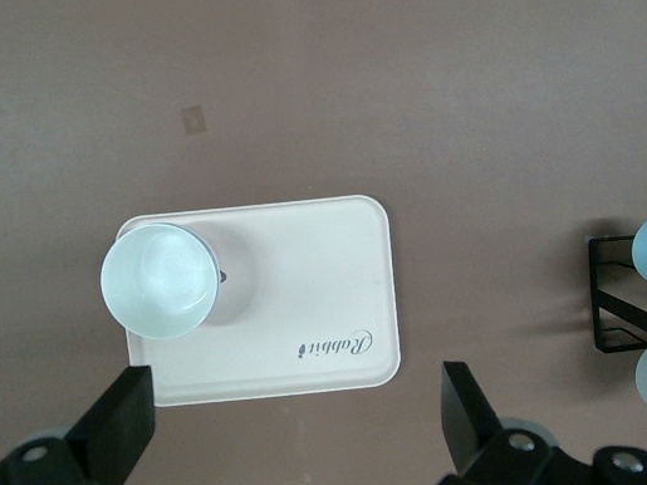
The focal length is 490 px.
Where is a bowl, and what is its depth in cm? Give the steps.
Location: (161, 280)
Edge pixels: (119, 240), (202, 322)
Span in the image = sqrt((202 - 119)^2 + (322 - 240)^2) = 117 px
True span ≈ 12.1 cm
Distance = focal length * true span / span in the image = 490 * 12.1 / 117 = 50.7 cm
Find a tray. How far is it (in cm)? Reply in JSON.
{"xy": [302, 284], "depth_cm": 55.7}
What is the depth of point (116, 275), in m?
0.506
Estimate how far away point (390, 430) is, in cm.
56.8
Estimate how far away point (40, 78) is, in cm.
54.3
